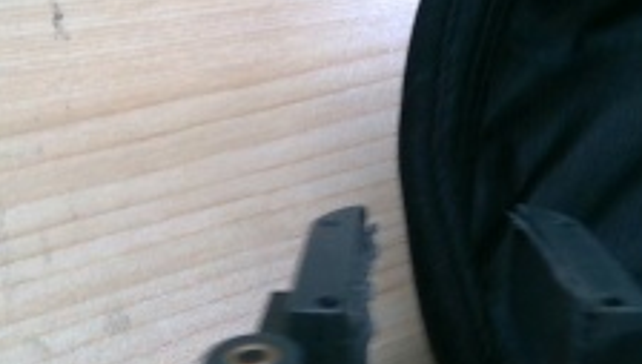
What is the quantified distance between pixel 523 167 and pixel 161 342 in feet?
0.313

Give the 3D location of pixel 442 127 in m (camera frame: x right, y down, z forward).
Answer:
(0.020, -0.009, 0.100)

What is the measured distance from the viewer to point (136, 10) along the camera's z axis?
0.645 ft

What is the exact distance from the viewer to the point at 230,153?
0.168 m

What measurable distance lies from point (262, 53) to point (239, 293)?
7.9 cm

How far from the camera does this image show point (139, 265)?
148 millimetres

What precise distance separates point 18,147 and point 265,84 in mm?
66

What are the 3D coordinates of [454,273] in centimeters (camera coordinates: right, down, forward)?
(2.1, 1.5, 9.7)

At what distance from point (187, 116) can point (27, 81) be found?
44 millimetres

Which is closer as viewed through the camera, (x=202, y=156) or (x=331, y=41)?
(x=202, y=156)

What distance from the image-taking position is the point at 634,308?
0.228 ft

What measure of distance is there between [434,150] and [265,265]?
0.065 metres

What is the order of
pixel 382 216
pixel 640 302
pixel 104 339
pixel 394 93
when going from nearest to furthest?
pixel 640 302 < pixel 104 339 < pixel 382 216 < pixel 394 93

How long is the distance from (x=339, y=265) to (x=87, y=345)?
7.6 centimetres

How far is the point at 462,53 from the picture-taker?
0.103 meters

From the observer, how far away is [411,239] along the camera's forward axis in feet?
0.335

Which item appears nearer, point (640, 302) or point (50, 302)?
point (640, 302)

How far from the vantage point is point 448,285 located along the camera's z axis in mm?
97

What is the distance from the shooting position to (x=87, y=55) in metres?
0.184

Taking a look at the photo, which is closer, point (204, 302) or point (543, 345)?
point (543, 345)

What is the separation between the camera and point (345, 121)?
17.8 cm

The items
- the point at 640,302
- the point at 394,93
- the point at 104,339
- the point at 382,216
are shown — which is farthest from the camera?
the point at 394,93

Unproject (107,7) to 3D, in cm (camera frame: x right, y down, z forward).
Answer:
(-6.4, -5.2, 19.6)
